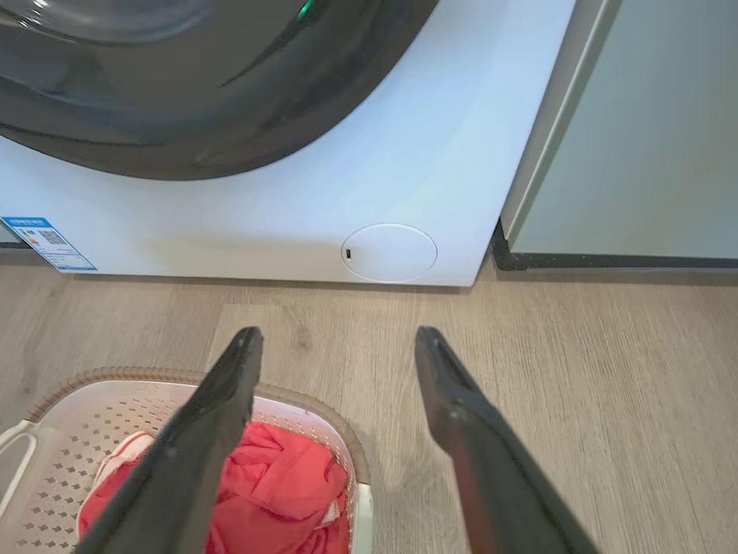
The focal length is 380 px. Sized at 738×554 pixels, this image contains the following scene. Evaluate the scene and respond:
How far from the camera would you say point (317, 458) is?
1.080 feet

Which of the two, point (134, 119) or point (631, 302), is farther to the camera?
point (631, 302)

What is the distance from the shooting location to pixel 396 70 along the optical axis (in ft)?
0.894

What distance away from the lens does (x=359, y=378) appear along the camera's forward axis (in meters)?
0.469

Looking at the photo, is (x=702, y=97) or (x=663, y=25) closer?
(x=663, y=25)

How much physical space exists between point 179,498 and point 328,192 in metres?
0.335

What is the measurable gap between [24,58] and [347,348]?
16.67 inches

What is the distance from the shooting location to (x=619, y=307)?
0.531 meters

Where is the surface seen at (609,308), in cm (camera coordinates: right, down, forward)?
(31.7, 4.2, 53.0)

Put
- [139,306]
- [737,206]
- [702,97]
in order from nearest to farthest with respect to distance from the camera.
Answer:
1. [702,97]
2. [737,206]
3. [139,306]

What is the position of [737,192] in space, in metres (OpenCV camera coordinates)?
(0.360, -0.082, 0.388)

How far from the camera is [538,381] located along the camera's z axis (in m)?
0.472

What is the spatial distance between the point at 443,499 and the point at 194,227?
40.2cm

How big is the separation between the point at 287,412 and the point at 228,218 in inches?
8.70

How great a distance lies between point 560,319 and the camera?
20.50 inches

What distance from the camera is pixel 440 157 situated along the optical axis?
33.9cm

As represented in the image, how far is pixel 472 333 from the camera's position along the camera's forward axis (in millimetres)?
506

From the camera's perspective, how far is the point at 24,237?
0.459 m

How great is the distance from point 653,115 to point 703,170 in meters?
0.097

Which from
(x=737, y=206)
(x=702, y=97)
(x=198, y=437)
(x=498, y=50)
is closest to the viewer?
(x=198, y=437)

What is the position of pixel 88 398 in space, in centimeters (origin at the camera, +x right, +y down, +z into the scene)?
(-25.2, 10.9, 31.5)

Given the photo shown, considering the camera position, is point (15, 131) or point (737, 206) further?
point (737, 206)

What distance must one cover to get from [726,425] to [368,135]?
506 mm
